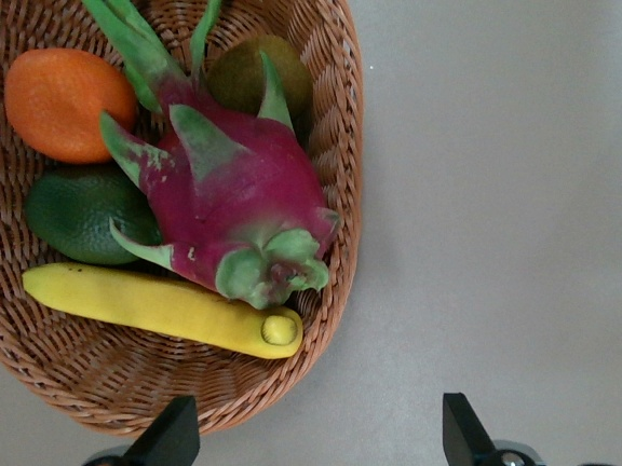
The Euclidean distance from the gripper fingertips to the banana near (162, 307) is 0.149 meters.
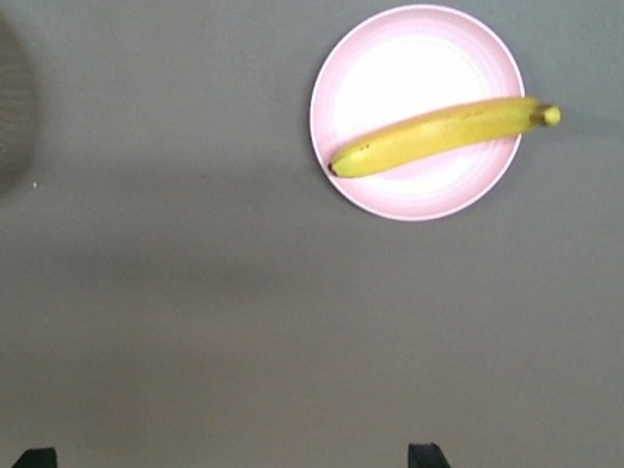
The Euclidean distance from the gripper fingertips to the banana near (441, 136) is 0.419 meters.
